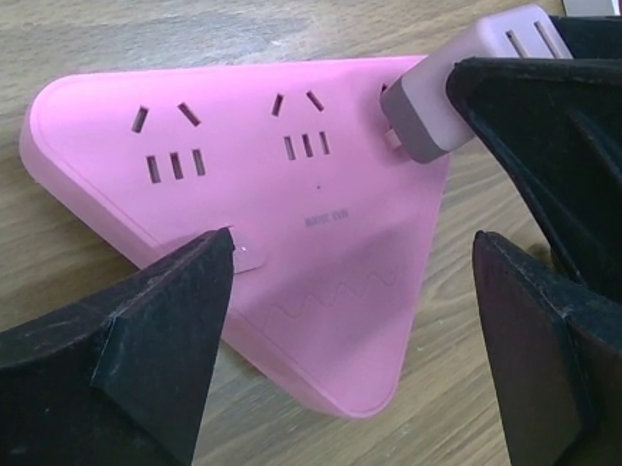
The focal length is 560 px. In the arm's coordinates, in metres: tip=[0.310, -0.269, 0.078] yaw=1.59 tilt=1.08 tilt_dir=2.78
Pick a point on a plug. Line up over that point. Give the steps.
Plug: pixel (429, 129)
Spot straight below the gripper: (303, 239)
Gap right in the picture ≈ 0.023 m
Gap up in the picture ≈ 0.032 m
Picture right, in the arm's axes = (cos(yaw), sin(yaw)) = (cos(1.59), sin(1.59)) = (-0.019, 1.000)
Picture up, in the arm's axes = (-sin(yaw), cos(yaw)) = (-1.000, -0.019)
Move = gap right × picture right + gap up × picture up = 0.023 × (-0.019, 1.000) + 0.032 × (-1.000, -0.019) = (-0.032, 0.022) m
Target = tip + move = (0.310, -0.269) + (-0.032, 0.022) = (0.278, -0.247) m
Distance to move = √((-0.032)² + 0.022²) = 0.039 m
Lined up before the move (within 0.02 m)? 0.039 ≥ 0.02, so no
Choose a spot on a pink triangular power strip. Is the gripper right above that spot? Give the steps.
Pink triangular power strip: pixel (273, 152)
Spot straight below the gripper: (303, 239)
Gap right in the picture ≈ -0.009 m
Gap up in the picture ≈ 0.027 m
Picture right, in the arm's axes = (cos(yaw), sin(yaw)) = (cos(1.59), sin(1.59)) = (-0.019, 1.000)
Picture up, in the arm's axes = (-sin(yaw), cos(yaw)) = (-1.000, -0.019)
Move = gap right × picture right + gap up × picture up = -0.009 × (-0.019, 1.000) + 0.027 × (-1.000, -0.019) = (-0.027, -0.010) m
Target = tip + move = (0.310, -0.269) + (-0.027, -0.010) = (0.283, -0.279) m
Distance to move = √((-0.027)² + (-0.010)²) = 0.029 m
Lined up (within 0.02 m)? 0.029 ≥ 0.02, so no
